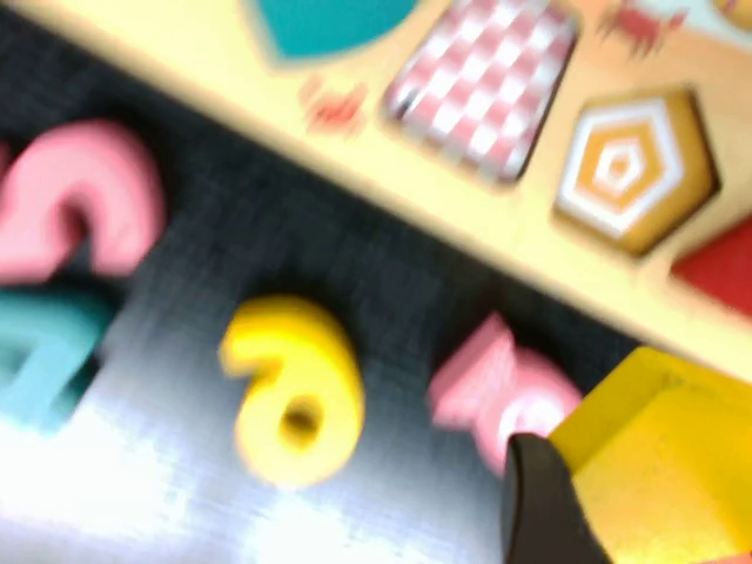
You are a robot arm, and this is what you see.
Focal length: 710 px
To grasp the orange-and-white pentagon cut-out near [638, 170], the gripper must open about 3.3 cm.
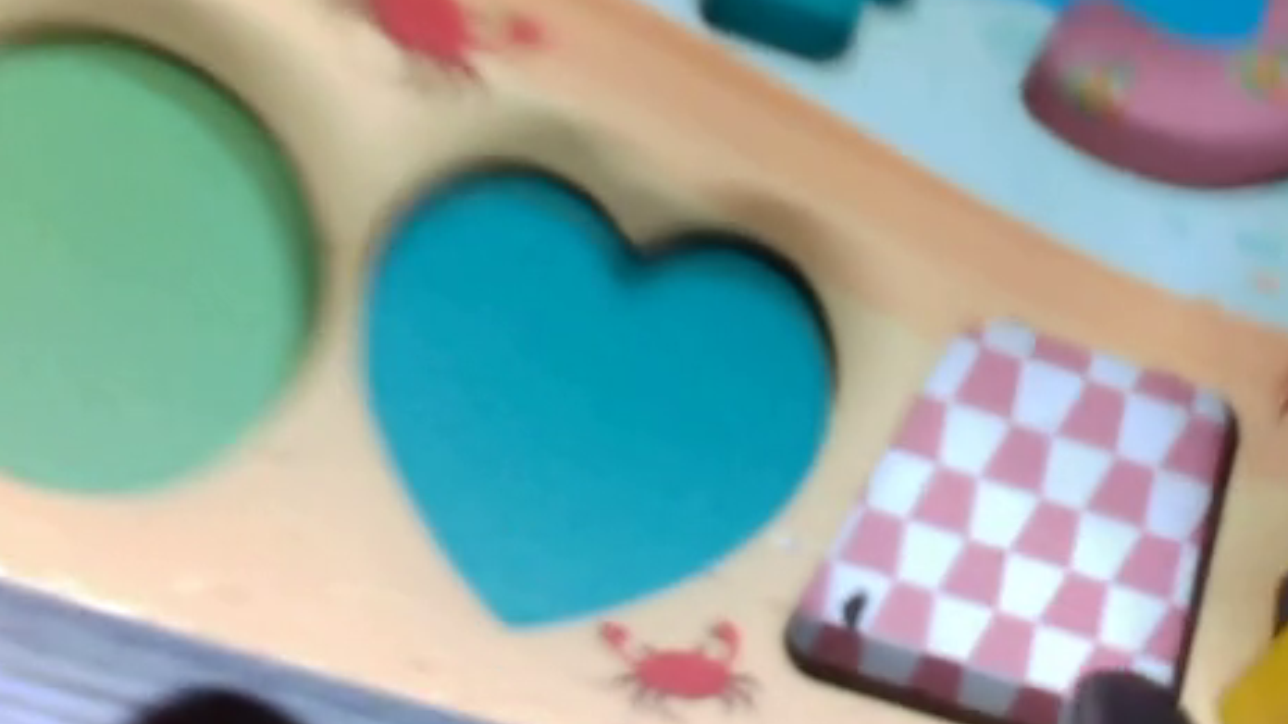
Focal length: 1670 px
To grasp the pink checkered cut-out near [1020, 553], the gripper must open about 2.9 cm.
